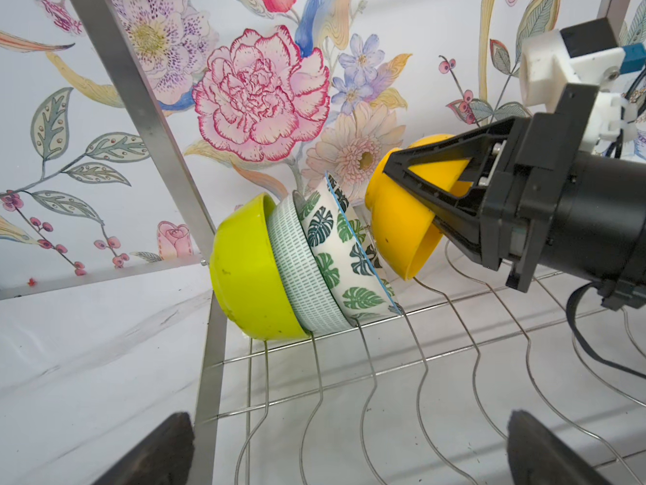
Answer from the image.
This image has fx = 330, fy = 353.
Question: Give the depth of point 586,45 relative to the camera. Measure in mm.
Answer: approx. 173 millimetres

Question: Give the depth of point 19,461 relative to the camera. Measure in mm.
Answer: approx. 278 millimetres

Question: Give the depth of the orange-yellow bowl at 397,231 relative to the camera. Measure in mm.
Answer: approx. 218 millimetres

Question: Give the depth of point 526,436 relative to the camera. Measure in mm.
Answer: approx. 81 millimetres

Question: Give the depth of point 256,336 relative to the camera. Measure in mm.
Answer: approx. 241 millimetres

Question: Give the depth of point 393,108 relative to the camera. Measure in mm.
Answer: approx. 394 millimetres

